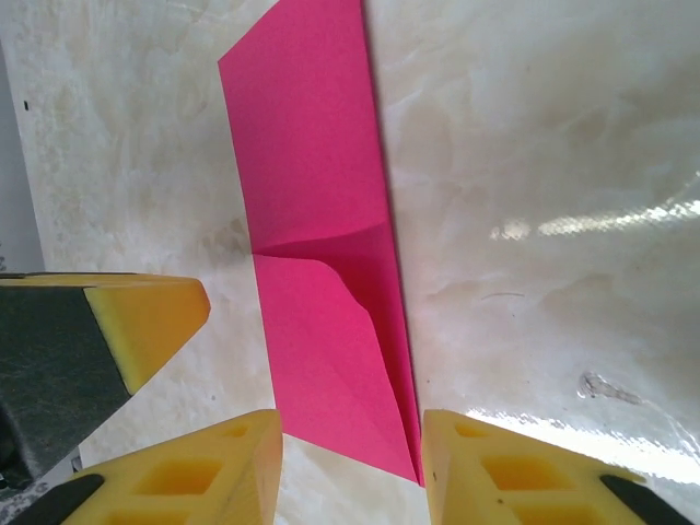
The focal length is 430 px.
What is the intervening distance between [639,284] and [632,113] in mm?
41

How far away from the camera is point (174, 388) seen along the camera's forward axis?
1.030 feet

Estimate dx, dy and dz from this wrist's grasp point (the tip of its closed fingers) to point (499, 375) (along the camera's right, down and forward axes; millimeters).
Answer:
(46, -2, 40)

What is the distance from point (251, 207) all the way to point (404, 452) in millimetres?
132

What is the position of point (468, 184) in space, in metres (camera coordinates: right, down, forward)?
(0.036, -0.025, 0.132)

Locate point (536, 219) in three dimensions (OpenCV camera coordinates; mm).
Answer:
(52, -13, 119)

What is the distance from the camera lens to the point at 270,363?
221 mm

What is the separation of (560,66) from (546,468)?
96mm

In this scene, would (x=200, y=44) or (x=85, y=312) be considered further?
(x=200, y=44)

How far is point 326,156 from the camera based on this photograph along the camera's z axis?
171 millimetres

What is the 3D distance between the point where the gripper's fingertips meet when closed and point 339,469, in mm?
117

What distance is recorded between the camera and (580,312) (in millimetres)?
115

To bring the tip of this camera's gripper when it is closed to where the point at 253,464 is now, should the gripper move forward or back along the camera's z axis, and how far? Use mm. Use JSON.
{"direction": "back", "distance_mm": 24}

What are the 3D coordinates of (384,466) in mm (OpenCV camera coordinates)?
(14, 81, 174)

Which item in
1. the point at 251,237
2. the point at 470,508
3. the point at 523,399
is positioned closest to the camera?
the point at 470,508

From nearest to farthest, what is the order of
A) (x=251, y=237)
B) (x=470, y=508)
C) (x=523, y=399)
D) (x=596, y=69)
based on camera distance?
1. (x=470, y=508)
2. (x=596, y=69)
3. (x=523, y=399)
4. (x=251, y=237)

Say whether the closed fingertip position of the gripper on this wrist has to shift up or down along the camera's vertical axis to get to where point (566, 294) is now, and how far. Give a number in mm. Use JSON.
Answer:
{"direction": "up", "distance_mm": 28}

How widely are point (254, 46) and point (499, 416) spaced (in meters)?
0.181

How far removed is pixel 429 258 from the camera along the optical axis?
0.476ft

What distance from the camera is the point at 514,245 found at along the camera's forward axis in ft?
0.408

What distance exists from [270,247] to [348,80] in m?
0.085

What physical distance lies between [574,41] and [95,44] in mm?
349

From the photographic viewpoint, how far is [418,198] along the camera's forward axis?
14.5cm

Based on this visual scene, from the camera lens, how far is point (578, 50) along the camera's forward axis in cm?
10.6

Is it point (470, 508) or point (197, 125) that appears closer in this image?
point (470, 508)

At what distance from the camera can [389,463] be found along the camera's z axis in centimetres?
17.2

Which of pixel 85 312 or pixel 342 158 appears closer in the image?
pixel 85 312
